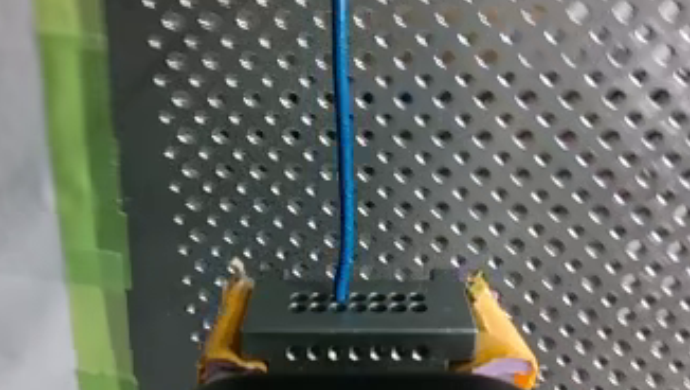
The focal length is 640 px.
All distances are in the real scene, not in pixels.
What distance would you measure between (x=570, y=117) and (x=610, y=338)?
0.421 ft

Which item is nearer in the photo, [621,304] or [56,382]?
[621,304]

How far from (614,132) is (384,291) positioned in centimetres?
23.9

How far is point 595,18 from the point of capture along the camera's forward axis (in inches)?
11.74

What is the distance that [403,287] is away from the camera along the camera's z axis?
0.124 meters

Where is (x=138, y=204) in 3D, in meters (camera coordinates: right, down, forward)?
(-0.121, 0.006, 0.374)

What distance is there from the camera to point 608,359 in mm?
357

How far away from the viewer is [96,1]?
33.7cm

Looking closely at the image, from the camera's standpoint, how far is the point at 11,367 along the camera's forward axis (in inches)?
17.27

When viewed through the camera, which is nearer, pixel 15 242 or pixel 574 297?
pixel 574 297

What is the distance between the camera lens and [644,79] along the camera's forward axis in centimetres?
30.6

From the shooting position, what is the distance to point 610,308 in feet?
1.135

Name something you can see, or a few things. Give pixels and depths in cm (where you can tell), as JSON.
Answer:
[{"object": "black perforated connector", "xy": [358, 323], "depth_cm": 11.2}, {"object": "blue cable", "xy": [341, 100]}]

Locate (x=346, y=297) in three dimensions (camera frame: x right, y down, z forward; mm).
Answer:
(0, 19, 120)

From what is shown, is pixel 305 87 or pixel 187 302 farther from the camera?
pixel 187 302

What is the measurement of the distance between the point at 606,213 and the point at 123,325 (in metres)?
0.296

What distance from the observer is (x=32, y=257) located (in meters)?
0.403

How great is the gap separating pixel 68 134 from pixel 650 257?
1.069 ft
